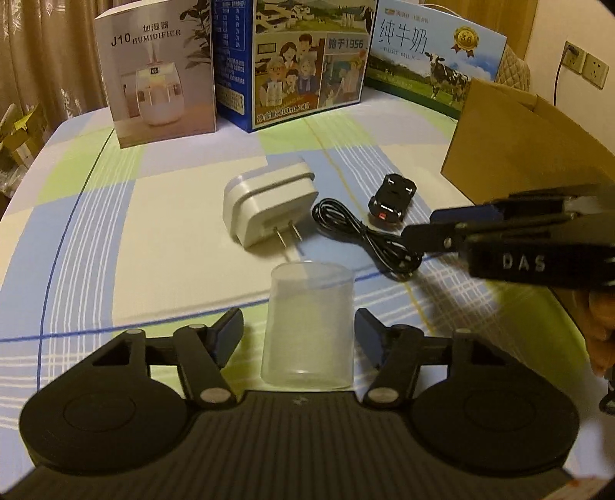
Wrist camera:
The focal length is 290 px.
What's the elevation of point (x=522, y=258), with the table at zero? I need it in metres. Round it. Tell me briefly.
Its height is 0.10 metres.
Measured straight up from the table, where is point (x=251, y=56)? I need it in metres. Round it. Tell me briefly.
Its height is 0.10 metres.
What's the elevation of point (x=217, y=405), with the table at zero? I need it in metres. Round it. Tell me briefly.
Its height is 0.10 metres.
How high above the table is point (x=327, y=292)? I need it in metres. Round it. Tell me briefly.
Its height is 0.04 metres.
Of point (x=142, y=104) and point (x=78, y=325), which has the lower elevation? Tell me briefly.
It's point (x=78, y=325).
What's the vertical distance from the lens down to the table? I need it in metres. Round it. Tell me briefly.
It's 0.17 metres up.
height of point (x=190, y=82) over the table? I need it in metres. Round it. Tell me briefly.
It's 0.07 metres up.
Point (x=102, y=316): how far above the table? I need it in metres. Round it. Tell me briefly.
Its height is 0.00 metres.
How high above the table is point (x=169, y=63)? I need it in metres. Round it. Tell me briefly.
It's 0.10 metres up.
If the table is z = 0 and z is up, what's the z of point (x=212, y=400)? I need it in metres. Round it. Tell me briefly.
Its height is 0.10 metres.
